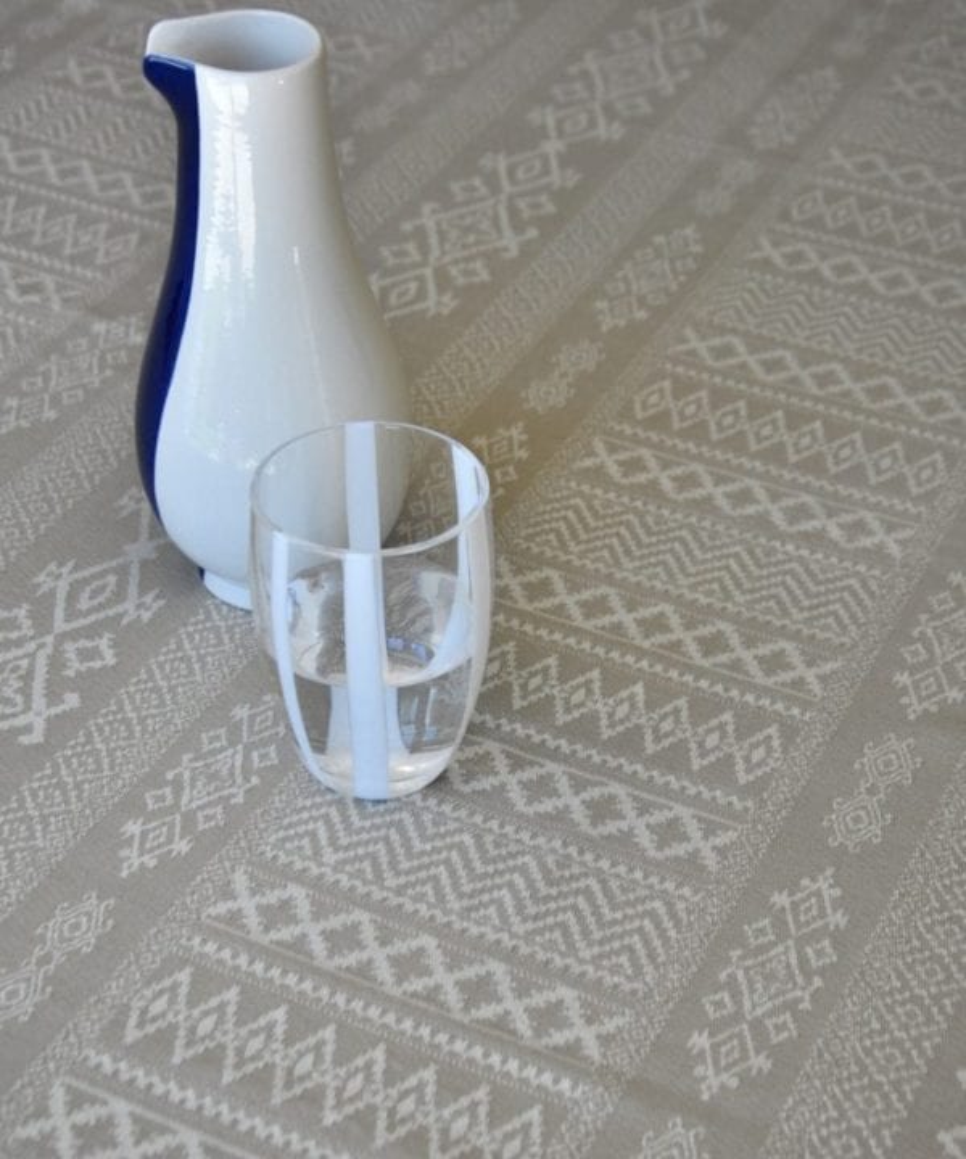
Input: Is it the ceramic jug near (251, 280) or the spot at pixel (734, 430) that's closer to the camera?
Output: The ceramic jug near (251, 280)
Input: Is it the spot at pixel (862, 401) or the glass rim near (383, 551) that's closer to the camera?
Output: The glass rim near (383, 551)
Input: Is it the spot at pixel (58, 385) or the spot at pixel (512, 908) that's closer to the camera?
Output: The spot at pixel (512, 908)
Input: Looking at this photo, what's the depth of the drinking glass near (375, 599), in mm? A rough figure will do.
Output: About 932 millimeters
